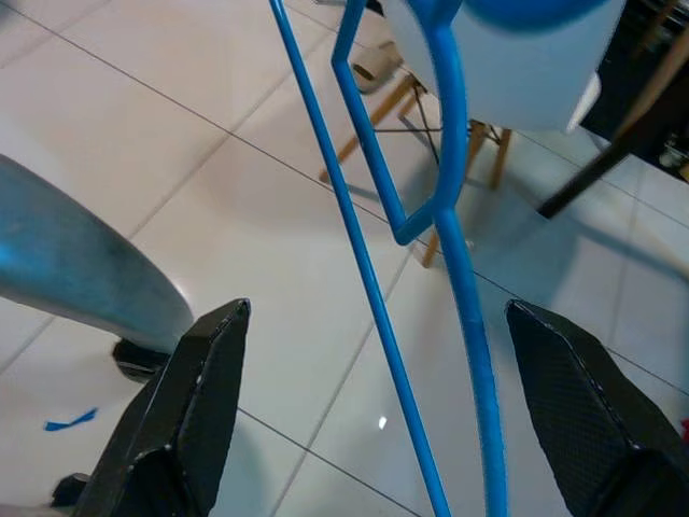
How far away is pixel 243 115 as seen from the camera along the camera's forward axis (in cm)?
110.9

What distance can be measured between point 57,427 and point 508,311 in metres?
0.847

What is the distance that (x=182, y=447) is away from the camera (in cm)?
6.8

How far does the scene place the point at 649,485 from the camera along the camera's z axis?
66mm

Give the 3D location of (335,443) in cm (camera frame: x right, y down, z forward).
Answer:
(-1.6, 36.1, 81.5)

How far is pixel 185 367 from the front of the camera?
0.078 metres

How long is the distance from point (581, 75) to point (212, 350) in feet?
2.290

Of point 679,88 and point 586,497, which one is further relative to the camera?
point 679,88

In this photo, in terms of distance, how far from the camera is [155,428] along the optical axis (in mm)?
68

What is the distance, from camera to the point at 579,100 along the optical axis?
26.04 inches

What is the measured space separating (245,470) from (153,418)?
0.802 metres

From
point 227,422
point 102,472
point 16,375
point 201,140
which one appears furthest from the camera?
point 201,140

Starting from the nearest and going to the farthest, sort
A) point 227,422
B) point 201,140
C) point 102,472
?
point 102,472 → point 227,422 → point 201,140

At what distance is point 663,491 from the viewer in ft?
0.211

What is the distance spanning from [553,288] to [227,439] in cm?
109.1

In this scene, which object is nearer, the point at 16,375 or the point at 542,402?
the point at 542,402

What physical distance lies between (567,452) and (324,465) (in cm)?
80.5

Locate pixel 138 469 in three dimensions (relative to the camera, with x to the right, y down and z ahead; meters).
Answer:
(-0.030, 0.032, 0.063)

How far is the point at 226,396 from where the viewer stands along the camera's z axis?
3.48 inches

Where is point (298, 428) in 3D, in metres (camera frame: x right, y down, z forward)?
(-0.084, 0.332, 0.813)

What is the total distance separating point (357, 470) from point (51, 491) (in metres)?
0.501

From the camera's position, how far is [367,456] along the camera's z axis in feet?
2.665

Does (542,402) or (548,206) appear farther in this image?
(548,206)
